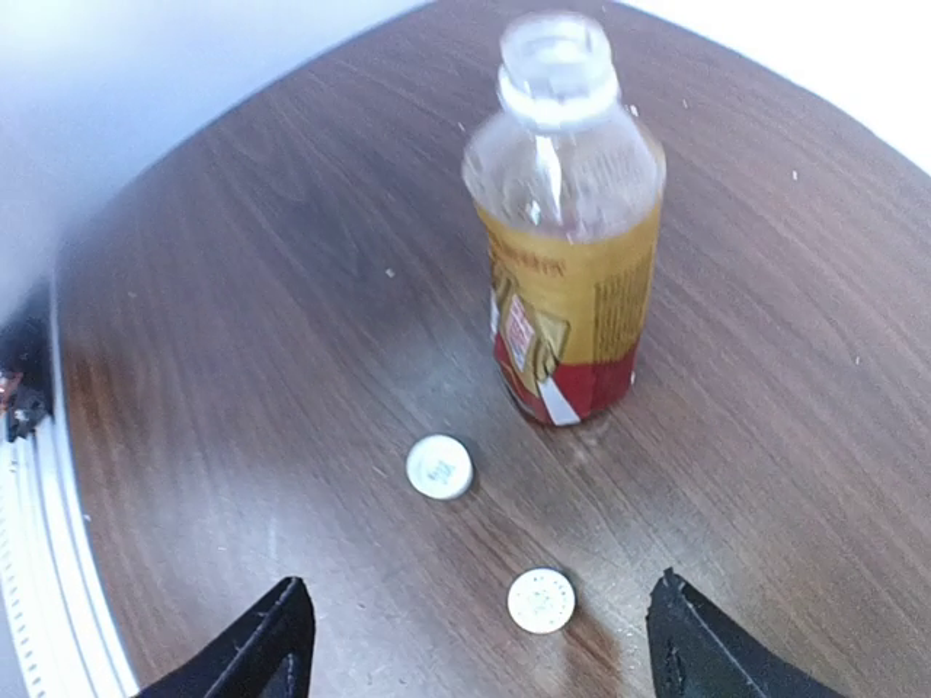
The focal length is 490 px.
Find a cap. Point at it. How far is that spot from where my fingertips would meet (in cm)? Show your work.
Where the fingertips would meet: pixel (480, 610), depth ≈ 9.2 cm
Cap: pixel (438, 458), depth ≈ 23.7 cm
Forward = object depth - fingertip depth = 23.7 - 9.2 = 14.5 cm
Right of the fingertips ≈ -1.8 cm
Down from the fingertips ≈ 0.0 cm
Total distance = √(forward² + right² + down²) = √(14.5² + (-1.8)² + 0.0²) = 14.6 cm
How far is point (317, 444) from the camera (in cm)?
26.2
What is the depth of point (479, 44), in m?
0.443
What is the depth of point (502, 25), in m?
0.459
